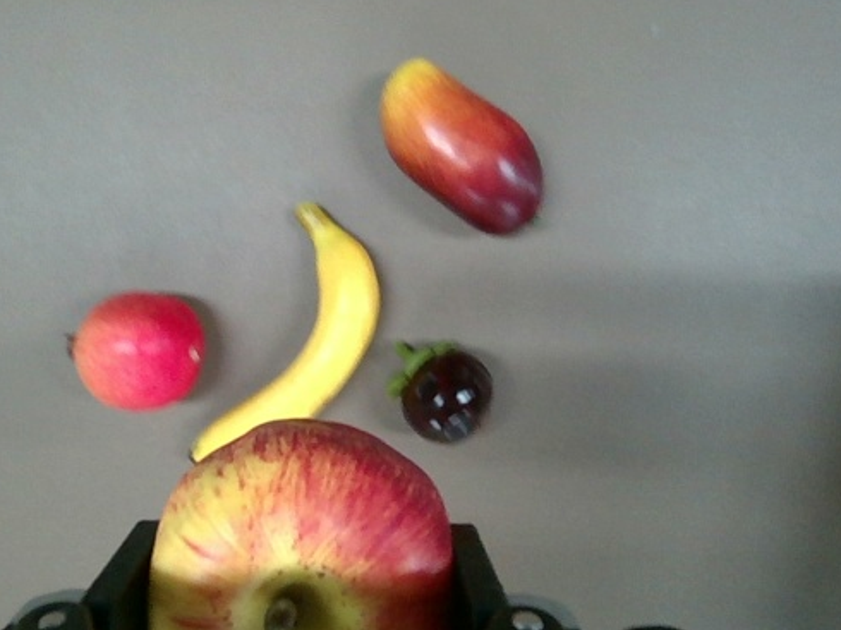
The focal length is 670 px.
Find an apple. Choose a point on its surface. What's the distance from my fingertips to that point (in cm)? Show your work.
Where the fingertips would meet: pixel (305, 573), depth ≈ 16.4 cm
Apple: pixel (301, 562), depth ≈ 12.9 cm
Ahead = object depth - fingertip depth = 12.9 - 16.4 = -3.5 cm
Right of the fingertips ≈ 0.1 cm
Down from the fingertips ≈ -1.6 cm
Distance = √(ahead² + right² + down²) = √((-3.5)² + 0.1² + (-1.6)²) = 3.8 cm
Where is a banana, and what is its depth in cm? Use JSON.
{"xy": [347, 318], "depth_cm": 41.8}
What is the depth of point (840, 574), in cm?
46.0
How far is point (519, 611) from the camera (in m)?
0.116
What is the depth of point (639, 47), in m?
0.422
